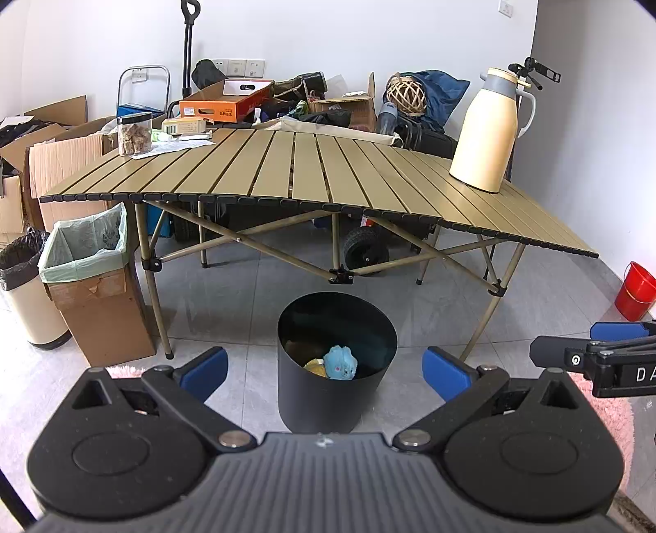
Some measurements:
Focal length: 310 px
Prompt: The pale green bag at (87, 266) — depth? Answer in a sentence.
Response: The pale green bag at (87, 266) appears at a camera distance of 19.3in.

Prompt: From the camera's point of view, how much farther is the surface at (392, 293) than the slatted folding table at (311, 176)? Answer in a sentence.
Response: Seen from the camera, the surface at (392, 293) lies further off than the slatted folding table at (311, 176) by about 23.1in.

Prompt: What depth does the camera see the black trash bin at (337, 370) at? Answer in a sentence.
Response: From where the picture was taken, the black trash bin at (337, 370) is about 25.3in away.

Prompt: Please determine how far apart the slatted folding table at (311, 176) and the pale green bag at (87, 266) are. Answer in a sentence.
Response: The distance separating the slatted folding table at (311, 176) and the pale green bag at (87, 266) is roughly 19.3in.

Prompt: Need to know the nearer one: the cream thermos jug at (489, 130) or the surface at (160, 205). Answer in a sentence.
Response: In this photo, of the cream thermos jug at (489, 130) and the surface at (160, 205), the one closer to the camera is the surface at (160, 205).

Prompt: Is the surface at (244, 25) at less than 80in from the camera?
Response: yes

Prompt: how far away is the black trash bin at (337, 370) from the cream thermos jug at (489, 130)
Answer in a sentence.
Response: The actual distance between the cream thermos jug at (489, 130) and the black trash bin at (337, 370) is close to 25.8in.

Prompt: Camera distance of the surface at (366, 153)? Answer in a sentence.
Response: The camera sees the surface at (366, 153) at a depth of 29.4in.

